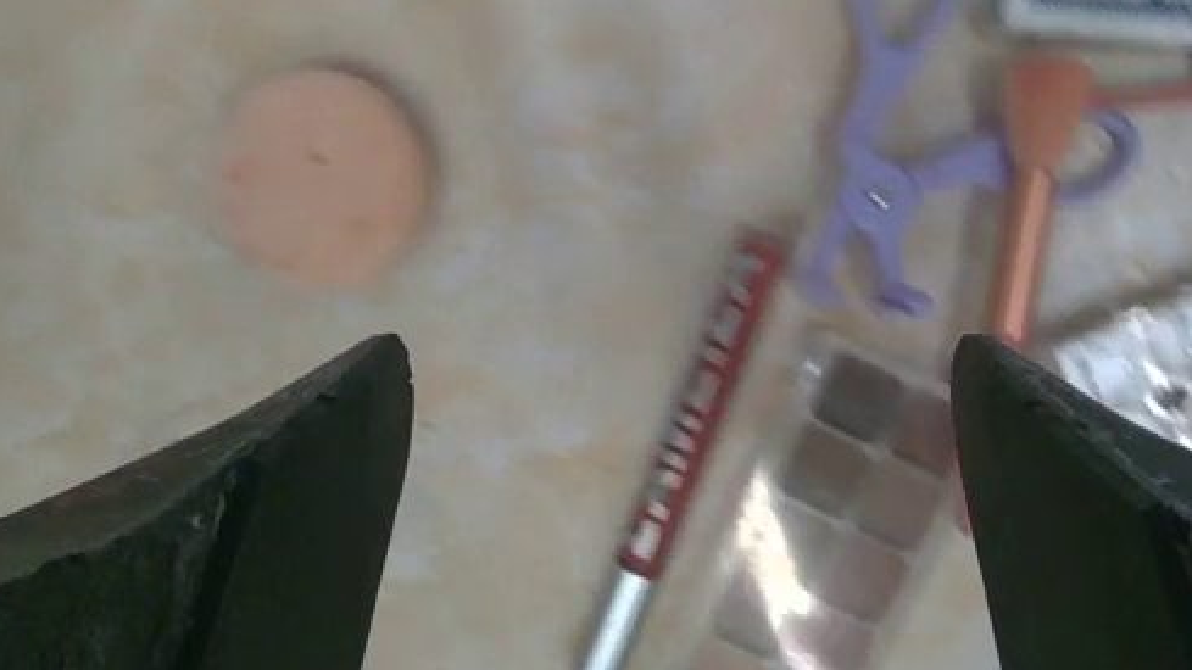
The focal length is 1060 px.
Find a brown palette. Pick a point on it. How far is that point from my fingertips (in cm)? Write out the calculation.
Where the fingertips would meet: pixel (682, 357), depth ~ 14.9 cm
Brown palette: pixel (842, 507), depth ~ 27.1 cm
Forward = object depth - fingertip depth = 27.1 - 14.9 = 12.2 cm
Right of the fingertips ~ 3.8 cm
Down from the fingertips ~ 5.6 cm
Distance = sqrt(forward**2 + right**2 + down**2) = sqrt(12.2**2 + 3.8**2 + 5.6**2) = 14.0 cm
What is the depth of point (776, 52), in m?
0.27
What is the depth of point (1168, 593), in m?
0.08
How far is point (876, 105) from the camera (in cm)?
25.7
